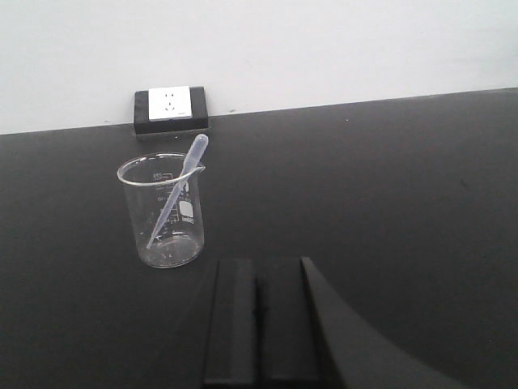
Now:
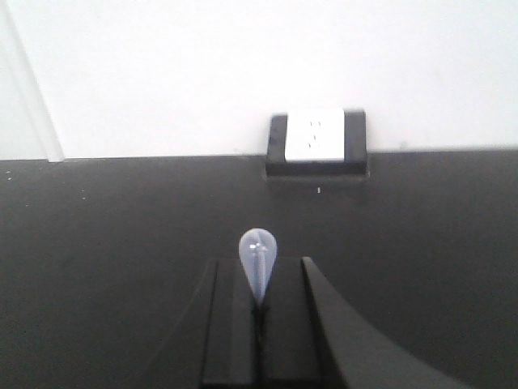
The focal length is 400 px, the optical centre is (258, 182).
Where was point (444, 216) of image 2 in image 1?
[254, 140]
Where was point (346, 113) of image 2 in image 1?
[191, 88]
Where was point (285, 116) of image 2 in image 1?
[146, 91]
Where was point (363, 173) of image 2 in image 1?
[206, 127]
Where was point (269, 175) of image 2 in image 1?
[137, 133]
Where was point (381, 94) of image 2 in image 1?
[213, 73]
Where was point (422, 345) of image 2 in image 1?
[237, 187]
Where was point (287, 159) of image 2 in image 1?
[150, 119]
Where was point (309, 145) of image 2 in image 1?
[166, 109]
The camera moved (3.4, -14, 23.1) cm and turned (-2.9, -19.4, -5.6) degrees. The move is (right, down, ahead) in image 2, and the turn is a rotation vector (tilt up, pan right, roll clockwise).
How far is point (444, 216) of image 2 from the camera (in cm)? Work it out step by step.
Same point in image 1: (254, 140)
Lens distortion: small
With the camera's turn undone = (254, 140) rotated by (2.9, 19.4, 5.6) degrees = (400, 123)
Disparity in y = 123 - 216 = -93 px
Pixels from centre = 123 - 182 = -59 px
Depth = (focal length * move down - pixels from centre * move ahead) / disparity = (400 * (-14) - (-59) * 23.1) / (-93) = (-5600 - (-1362.9)) / (-93) = -4237.1 / (-93) = 45.6 cm
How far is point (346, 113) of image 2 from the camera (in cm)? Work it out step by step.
Same point in image 1: (191, 88)
Lens distortion: small
With the camera's turn undone = (191, 88) rotated by (2.9, 19.4, 5.6) degrees = (338, 66)
Disparity in y = 66 - 113 = -47 px
Pixels from centre = 66 - 182 = -116 px
Depth = (focal length * move down - pixels from centre * move ahead) / disparity = (400 * (-14) - (-116) * 23.1) / (-47) = (-5600 - (-2679.6)) / (-47) = -2920.4 / (-47) = 62.1 cm
